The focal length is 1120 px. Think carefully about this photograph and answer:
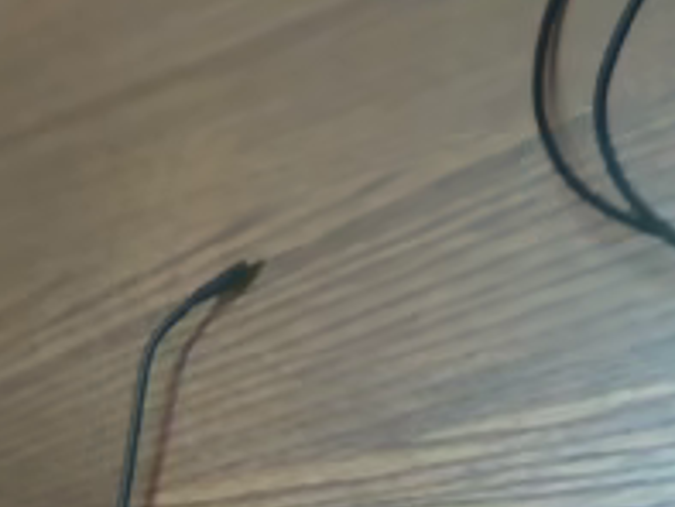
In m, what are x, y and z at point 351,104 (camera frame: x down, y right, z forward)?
(-0.067, 0.007, 0.513)

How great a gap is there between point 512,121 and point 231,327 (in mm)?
154

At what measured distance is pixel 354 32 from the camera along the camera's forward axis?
1.725ft

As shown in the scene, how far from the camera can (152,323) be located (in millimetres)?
522

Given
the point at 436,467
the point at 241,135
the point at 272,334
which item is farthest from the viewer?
the point at 241,135

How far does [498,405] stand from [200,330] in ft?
0.484

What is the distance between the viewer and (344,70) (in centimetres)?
52.2

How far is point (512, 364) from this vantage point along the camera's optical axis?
0.438 metres

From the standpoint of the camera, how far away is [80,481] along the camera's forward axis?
0.511 m

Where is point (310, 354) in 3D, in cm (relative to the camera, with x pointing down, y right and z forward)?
(4.4, -1.1, 48.0)

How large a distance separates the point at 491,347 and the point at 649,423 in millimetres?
70

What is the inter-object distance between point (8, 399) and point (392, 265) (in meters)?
0.206

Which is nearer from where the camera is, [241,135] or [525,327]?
[525,327]

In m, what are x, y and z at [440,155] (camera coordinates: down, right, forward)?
(-0.042, 0.045, 0.484)

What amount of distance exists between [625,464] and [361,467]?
0.108 m

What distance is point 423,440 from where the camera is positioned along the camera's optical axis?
1.458ft

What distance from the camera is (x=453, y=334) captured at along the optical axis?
17.88 inches

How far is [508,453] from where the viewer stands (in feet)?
1.402

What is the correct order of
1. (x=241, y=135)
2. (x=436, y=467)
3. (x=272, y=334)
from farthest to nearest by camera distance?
(x=241, y=135) > (x=272, y=334) > (x=436, y=467)

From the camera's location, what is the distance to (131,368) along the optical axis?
0.519 m

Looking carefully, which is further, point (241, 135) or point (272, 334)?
point (241, 135)

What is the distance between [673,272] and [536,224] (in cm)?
6.0
